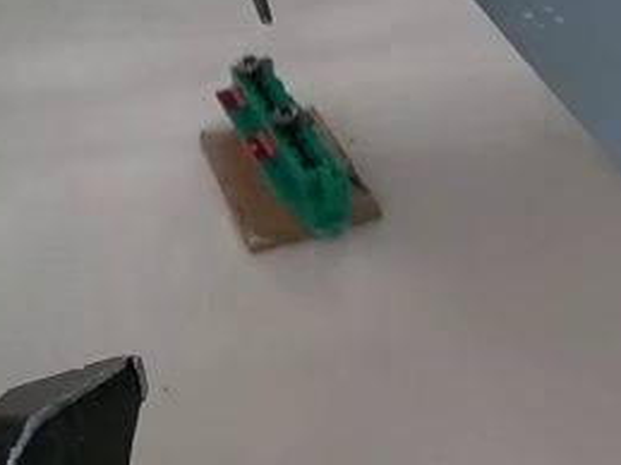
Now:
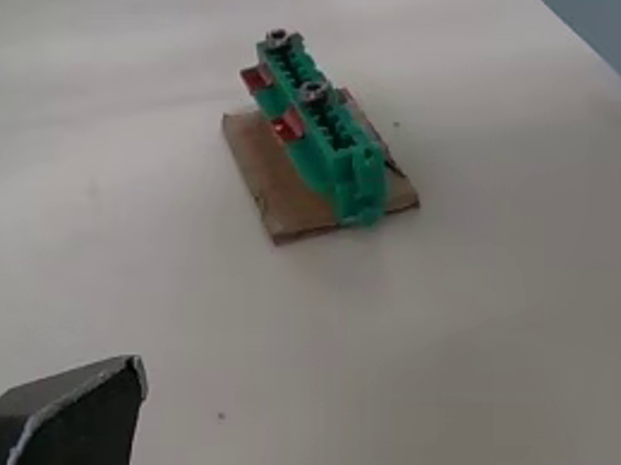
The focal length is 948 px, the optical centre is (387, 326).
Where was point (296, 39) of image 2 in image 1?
[266, 64]
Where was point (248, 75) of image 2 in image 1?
[223, 96]
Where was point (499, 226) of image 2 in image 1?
[441, 242]
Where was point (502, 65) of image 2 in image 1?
[457, 89]
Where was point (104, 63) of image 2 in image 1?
[91, 72]
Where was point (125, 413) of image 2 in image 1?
on the gripper
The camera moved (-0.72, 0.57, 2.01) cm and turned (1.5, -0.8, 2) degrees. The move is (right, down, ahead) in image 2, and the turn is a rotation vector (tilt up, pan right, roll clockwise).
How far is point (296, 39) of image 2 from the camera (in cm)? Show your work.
Same point in image 1: (266, 64)
Lens distortion: small
Corrected for the turn = (266, 64) rotated by (-1.5, 0.8, -2) degrees = (272, 95)
Disparity in y = 95 - 39 = 56 px
Pixels from centre = 95 - 326 = -231 px
Depth = (focal length × move down - pixels from centre × move ahead) / disparity = (948 × 0.57 - (-231) × 2.01) / 56 = (540.36 - (-464.31)) / 56 = 1004.67 / 56 = 17.9 cm
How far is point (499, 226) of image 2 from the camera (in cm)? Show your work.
Same point in image 1: (441, 242)
Lens distortion: small
Corrected for the turn = (441, 242) rotated by (-1.5, 0.8, -2) degrees = (452, 265)
Disparity in x = 452 - 499 = -47 px
Pixels from centre = 452 - 387 = 65 px
Depth = (focal length × move right - pixels from centre × move ahead) / disparity = (948 × (-0.72) - 65 × 2.01) / (-47) = (-682.56 - 130.65) / (-47) = -813.21 / (-47) = 17.3 cm
